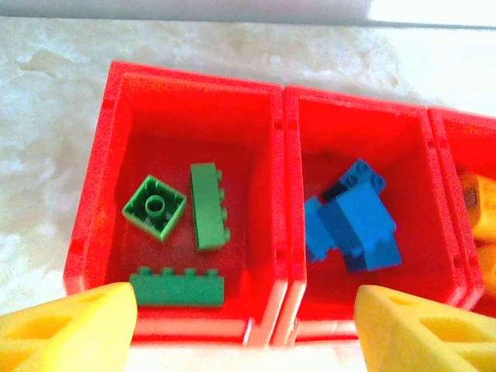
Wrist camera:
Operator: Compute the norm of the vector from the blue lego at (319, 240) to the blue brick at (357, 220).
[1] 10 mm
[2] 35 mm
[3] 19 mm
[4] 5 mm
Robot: 2
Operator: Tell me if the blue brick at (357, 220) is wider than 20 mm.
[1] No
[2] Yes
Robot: 2
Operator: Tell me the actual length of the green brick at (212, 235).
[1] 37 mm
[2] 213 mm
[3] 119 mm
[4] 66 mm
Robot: 4
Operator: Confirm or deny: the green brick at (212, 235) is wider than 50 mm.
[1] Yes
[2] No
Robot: 2
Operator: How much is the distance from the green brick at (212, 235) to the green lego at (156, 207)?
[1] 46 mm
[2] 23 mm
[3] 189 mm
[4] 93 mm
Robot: 1
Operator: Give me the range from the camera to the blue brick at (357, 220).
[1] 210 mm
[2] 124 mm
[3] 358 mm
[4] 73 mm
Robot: 1
